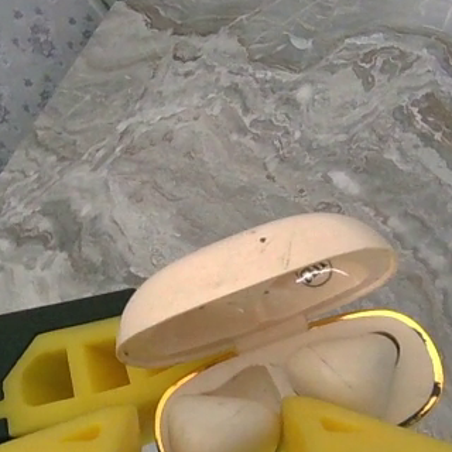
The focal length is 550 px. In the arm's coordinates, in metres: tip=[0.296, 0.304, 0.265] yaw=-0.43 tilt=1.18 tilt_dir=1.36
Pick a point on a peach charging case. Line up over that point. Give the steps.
Peach charging case: pixel (260, 283)
Where the gripper would land: (211, 428)
Offset right in the picture ≈ 0.017 m
Offset up in the picture ≈ 0.016 m
Picture right, in the arm's axes = (cos(yaw), sin(yaw)) = (cos(-0.43), sin(-0.43)) = (0.909, -0.417)
Picture up, in the arm's axes = (-sin(yaw), cos(yaw)) = (0.417, 0.909)
Move = offset right × picture right + offset up × picture up = 0.017 × (0.909, -0.417) + 0.016 × (0.417, 0.909) = (0.022, 0.007) m
New position = tip + move = (0.296, 0.304) + (0.022, 0.007) = (0.318, 0.311) m
Length of the move = √(0.022² + 0.007²) = 0.023 m
Lined up to begin with (within 0.02 m)? 0.023 ≥ 0.02, so no
